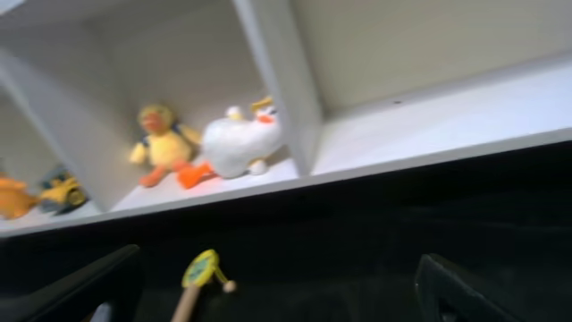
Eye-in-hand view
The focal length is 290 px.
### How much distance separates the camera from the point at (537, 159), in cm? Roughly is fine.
35 centimetres

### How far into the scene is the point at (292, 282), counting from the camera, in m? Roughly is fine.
0.32 metres

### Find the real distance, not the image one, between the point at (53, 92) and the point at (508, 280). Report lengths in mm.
547 millimetres

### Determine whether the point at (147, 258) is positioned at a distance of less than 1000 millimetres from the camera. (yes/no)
yes

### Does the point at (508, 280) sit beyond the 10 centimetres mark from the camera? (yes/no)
yes

